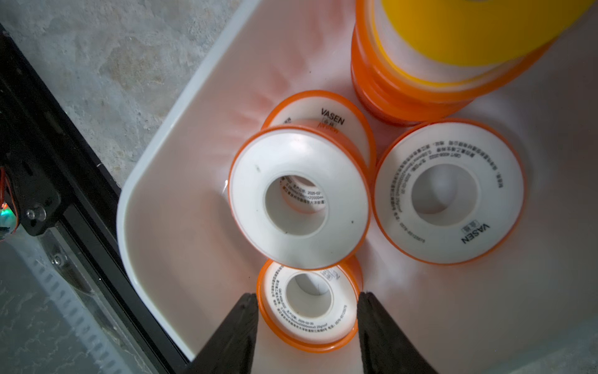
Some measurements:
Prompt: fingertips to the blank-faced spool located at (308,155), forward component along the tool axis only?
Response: 1.0 in

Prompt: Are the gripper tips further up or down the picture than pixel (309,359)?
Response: up

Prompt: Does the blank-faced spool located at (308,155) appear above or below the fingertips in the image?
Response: above

